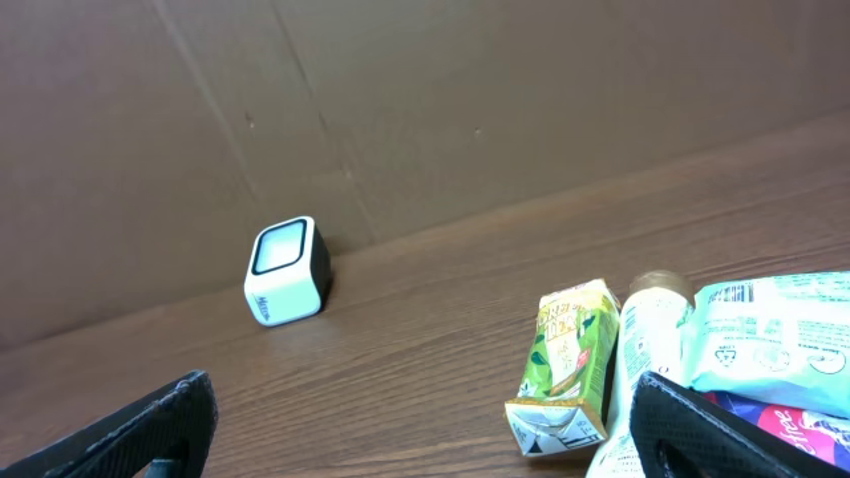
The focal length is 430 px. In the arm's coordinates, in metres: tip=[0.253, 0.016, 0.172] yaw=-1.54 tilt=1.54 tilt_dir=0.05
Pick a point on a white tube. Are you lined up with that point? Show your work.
White tube: pixel (650, 348)
Spot straight below the gripper: below the picture
Gap right in the picture: about 0.095 m
Gap up in the picture: about 0.130 m
Picture right, in the arm's axes = (cos(yaw), sin(yaw)) = (cos(-1.54), sin(-1.54)) = (0.031, -1.000)
Picture up, in the arm's axes = (-sin(yaw), cos(yaw)) = (1.000, 0.031)
Move = gap right * picture right + gap up * picture up = 0.095 * (0.031, -1.000) + 0.130 * (1.000, 0.031) = (0.133, -0.091) m
Goal = tip + move = (0.253, 0.016) + (0.133, -0.091) = (0.386, -0.075) m
Distance to move = sqrt(0.133^2 + (-0.091)^2) = 0.161 m
Lined up (within 0.02 m)? 0.161 >= 0.02, so no
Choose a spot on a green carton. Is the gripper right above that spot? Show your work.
Green carton: pixel (569, 368)
Spot straight below the gripper: below the picture
Gap right in the picture: about 0.047 m
Gap up in the picture: about 0.133 m
Picture right, in the arm's axes = (cos(yaw), sin(yaw)) = (cos(-1.54), sin(-1.54)) = (0.031, -1.000)
Picture up, in the arm's axes = (-sin(yaw), cos(yaw)) = (1.000, 0.031)
Move = gap right * picture right + gap up * picture up = 0.047 * (0.031, -1.000) + 0.133 * (1.000, 0.031) = (0.134, -0.043) m
Goal = tip + move = (0.253, 0.016) + (0.134, -0.043) = (0.387, -0.027) m
Distance to move = sqrt(0.134^2 + (-0.043)^2) = 0.141 m
Lined up (within 0.02 m)? 0.141 >= 0.02, so no
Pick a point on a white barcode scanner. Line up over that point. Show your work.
White barcode scanner: pixel (287, 271)
Spot straight below the gripper: below the picture
Gap right in the picture: about -0.218 m
Gap up in the picture: about 0.370 m
Picture right, in the arm's axes = (cos(yaw), sin(yaw)) = (cos(-1.54), sin(-1.54)) = (0.031, -1.000)
Picture up, in the arm's axes = (-sin(yaw), cos(yaw)) = (1.000, 0.031)
Move = gap right * picture right + gap up * picture up = -0.218 * (0.031, -1.000) + 0.370 * (1.000, 0.031) = (0.363, 0.229) m
Goal = tip + move = (0.253, 0.016) + (0.363, 0.229) = (0.616, 0.245) m
Distance to move = sqrt(0.363^2 + 0.229^2) = 0.429 m
Lined up to begin with (within 0.02 m)? 0.429 >= 0.02, so no
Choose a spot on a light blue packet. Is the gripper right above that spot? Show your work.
Light blue packet: pixel (769, 329)
Spot straight below the gripper: below the picture
Gap right in the picture: about 0.140 m
Gap up in the picture: about 0.098 m
Picture right, in the arm's axes = (cos(yaw), sin(yaw)) = (cos(-1.54), sin(-1.54)) = (0.031, -1.000)
Picture up, in the arm's axes = (-sin(yaw), cos(yaw)) = (1.000, 0.031)
Move = gap right * picture right + gap up * picture up = 0.140 * (0.031, -1.000) + 0.098 * (1.000, 0.031) = (0.102, -0.137) m
Goal = tip + move = (0.253, 0.016) + (0.102, -0.137) = (0.355, -0.121) m
Distance to move = sqrt(0.102^2 + (-0.137)^2) = 0.171 m
Lined up (within 0.02 m)? 0.171 >= 0.02, so no
